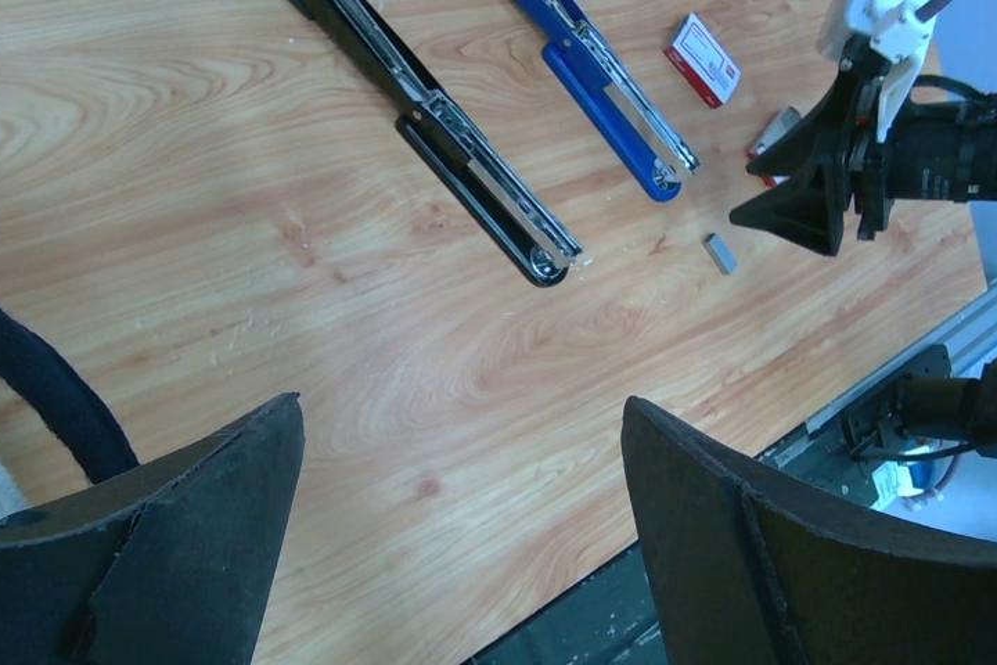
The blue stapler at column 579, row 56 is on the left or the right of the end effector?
Right.
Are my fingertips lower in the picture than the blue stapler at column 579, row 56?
Yes.
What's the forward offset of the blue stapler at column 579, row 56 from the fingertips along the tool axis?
333 mm.
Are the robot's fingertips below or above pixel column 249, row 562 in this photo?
Above.
